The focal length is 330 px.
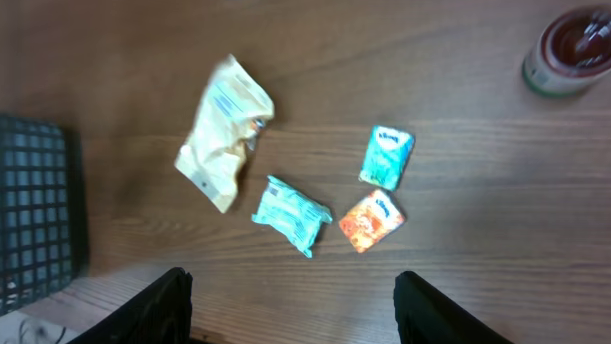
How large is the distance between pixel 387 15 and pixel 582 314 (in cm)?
42.2

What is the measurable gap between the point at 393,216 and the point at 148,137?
1.579 ft

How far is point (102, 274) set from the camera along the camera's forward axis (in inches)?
26.72

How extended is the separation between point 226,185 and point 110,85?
1.252 ft

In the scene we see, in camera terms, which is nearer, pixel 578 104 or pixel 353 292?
pixel 578 104

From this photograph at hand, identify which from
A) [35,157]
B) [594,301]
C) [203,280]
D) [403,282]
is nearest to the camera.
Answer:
[403,282]

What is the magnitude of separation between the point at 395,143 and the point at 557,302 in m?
0.25

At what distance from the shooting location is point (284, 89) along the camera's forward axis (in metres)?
0.50

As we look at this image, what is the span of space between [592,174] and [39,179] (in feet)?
2.83

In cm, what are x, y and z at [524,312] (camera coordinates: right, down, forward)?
(25.3, 16.3, 37.7)

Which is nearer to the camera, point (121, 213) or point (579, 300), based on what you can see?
point (579, 300)

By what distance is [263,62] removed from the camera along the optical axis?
51.7cm

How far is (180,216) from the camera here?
0.59m

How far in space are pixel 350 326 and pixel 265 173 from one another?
257 millimetres

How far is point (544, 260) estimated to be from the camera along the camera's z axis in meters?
0.37

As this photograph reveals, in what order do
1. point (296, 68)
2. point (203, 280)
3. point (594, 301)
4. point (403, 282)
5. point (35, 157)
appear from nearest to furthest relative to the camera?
point (403, 282) < point (594, 301) < point (296, 68) < point (203, 280) < point (35, 157)

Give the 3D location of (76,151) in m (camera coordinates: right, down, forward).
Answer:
(-0.501, -0.045, 0.696)

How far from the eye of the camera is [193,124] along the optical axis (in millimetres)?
575

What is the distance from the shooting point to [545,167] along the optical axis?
1.208 ft

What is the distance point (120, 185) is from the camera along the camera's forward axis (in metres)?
0.66

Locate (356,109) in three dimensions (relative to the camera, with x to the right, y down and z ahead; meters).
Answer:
(0.072, -0.088, 0.456)

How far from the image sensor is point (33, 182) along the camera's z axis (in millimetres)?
598

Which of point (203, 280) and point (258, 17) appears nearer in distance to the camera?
point (258, 17)
